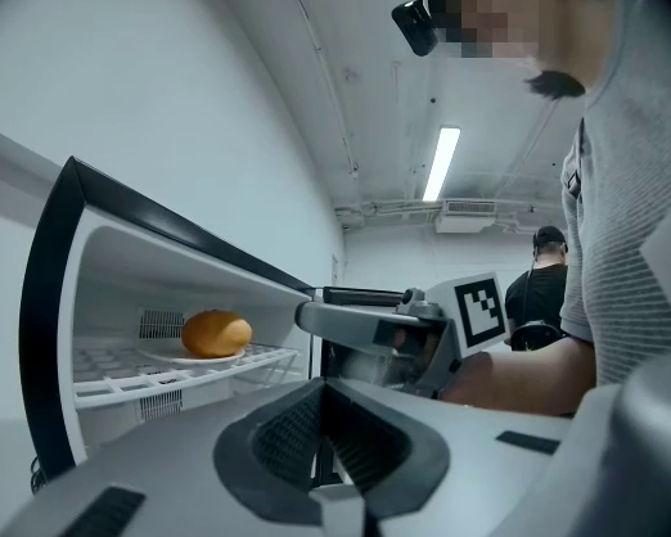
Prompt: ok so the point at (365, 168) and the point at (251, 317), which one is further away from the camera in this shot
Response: the point at (365, 168)

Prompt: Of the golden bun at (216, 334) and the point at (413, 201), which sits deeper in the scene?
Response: the point at (413, 201)

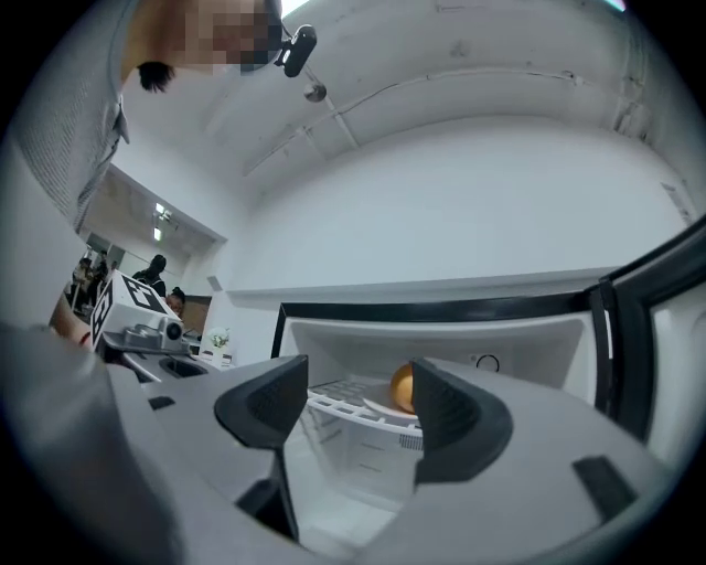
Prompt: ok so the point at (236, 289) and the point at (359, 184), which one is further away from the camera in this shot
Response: the point at (236, 289)

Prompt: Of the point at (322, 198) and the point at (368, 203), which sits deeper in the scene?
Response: the point at (322, 198)

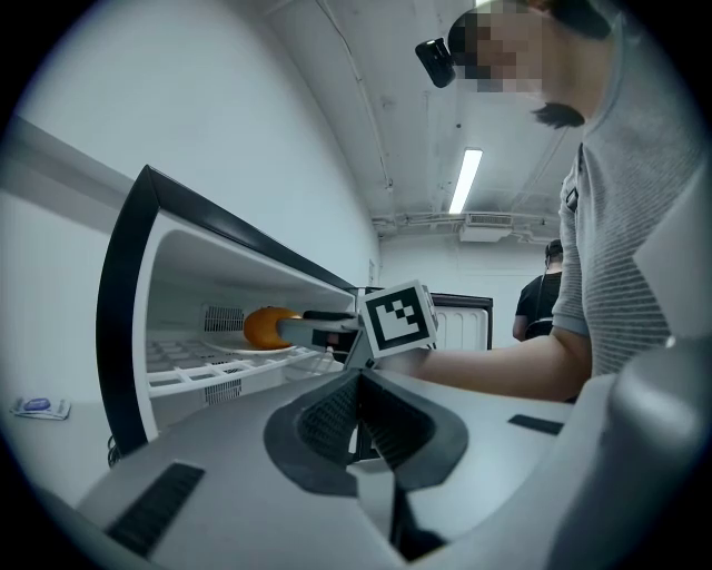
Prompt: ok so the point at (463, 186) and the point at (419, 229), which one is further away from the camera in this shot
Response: the point at (419, 229)

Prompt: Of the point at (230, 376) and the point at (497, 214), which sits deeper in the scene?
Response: the point at (497, 214)

